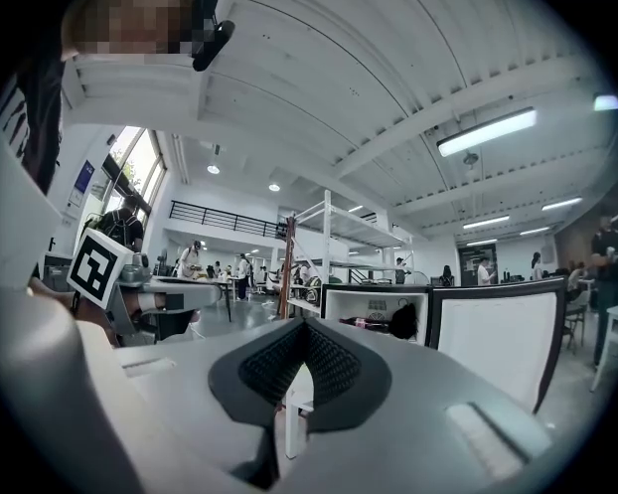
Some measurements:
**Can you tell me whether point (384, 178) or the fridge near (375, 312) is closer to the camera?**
fridge near (375, 312)

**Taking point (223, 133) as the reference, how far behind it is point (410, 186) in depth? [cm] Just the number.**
104

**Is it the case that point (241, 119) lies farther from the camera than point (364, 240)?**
no

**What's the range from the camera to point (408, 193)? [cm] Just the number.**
255

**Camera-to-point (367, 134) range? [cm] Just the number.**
146

